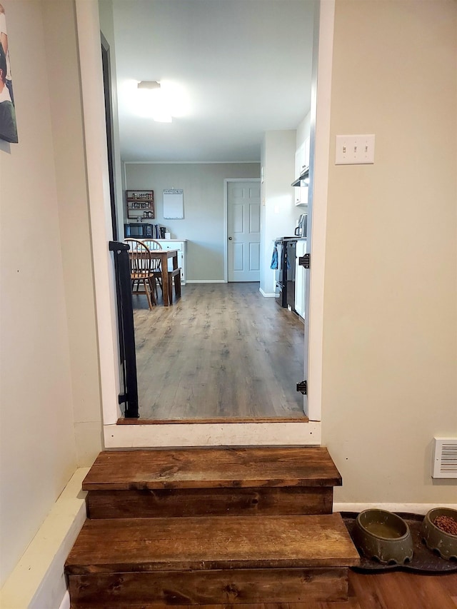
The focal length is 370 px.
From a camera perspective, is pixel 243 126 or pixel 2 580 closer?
pixel 2 580

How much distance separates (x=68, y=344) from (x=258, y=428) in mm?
857

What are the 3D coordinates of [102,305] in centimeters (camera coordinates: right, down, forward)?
(-50, 0, 148)

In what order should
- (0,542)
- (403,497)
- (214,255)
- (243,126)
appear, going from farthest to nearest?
(214,255)
(243,126)
(403,497)
(0,542)

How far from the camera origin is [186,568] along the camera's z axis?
4.00 ft

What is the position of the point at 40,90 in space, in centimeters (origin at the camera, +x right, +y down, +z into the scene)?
(-65, -74, 129)

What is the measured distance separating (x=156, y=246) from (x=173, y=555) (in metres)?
5.45

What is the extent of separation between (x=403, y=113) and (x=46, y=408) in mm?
1681

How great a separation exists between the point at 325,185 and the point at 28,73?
108 centimetres

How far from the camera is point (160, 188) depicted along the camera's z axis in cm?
748

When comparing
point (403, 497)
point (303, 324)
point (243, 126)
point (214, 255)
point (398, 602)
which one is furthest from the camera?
point (214, 255)

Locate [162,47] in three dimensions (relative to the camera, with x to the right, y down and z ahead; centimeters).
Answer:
(-50, -195, 283)

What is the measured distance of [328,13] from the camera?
132 cm

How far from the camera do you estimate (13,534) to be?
1064 mm

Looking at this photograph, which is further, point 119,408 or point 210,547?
point 119,408

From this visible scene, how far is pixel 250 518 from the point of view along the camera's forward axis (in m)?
1.41

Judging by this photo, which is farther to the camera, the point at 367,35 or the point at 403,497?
the point at 403,497

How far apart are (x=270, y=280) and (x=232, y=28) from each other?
3581mm

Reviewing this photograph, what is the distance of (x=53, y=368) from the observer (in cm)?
136

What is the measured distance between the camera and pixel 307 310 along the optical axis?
1.55 metres

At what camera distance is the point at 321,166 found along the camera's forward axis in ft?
4.61

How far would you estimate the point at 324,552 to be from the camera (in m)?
1.25

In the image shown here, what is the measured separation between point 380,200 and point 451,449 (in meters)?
1.06
